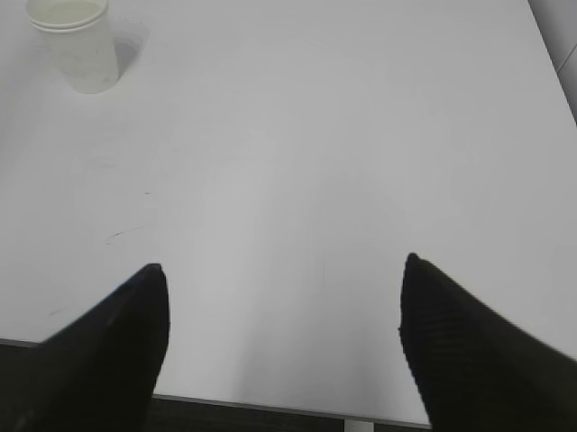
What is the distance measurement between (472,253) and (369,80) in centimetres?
22.7

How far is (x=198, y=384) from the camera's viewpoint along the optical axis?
30.8 centimetres

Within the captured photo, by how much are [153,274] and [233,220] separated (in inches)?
10.82

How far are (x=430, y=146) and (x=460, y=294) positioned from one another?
1.232 ft

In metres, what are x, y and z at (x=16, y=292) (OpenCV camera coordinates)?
(-0.208, 0.070, 0.338)

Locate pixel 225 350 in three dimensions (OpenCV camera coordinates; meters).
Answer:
(-0.047, 0.110, 0.323)

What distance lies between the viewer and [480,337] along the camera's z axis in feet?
0.273

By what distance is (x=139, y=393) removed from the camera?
94 millimetres

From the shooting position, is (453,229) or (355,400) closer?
(355,400)

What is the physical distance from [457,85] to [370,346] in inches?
12.74

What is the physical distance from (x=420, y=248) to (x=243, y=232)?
6.00 inches

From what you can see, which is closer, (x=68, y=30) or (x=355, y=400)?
(x=355, y=400)

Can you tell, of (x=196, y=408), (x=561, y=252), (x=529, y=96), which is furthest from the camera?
(x=529, y=96)

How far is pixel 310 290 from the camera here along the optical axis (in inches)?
13.89

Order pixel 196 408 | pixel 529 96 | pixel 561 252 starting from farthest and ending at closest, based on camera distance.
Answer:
1. pixel 529 96
2. pixel 561 252
3. pixel 196 408

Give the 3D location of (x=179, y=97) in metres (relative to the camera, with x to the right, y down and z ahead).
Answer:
(-0.117, -0.108, 0.468)

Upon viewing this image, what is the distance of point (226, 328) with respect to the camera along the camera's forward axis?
0.332 m

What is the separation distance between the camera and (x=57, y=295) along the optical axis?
0.339 m

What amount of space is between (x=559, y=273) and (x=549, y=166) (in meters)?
0.121

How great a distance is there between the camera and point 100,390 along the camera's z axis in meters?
0.079

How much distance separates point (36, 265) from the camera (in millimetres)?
352

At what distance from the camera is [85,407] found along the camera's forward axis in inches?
2.89

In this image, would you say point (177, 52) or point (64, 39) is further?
point (177, 52)
